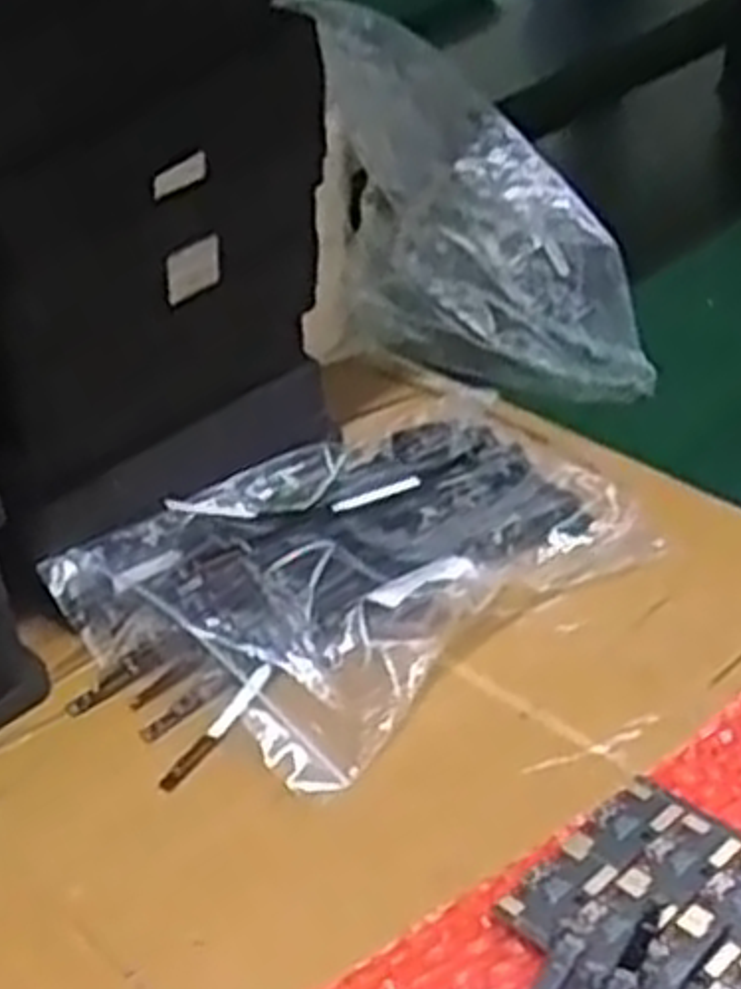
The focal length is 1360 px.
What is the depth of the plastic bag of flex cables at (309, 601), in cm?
53.7
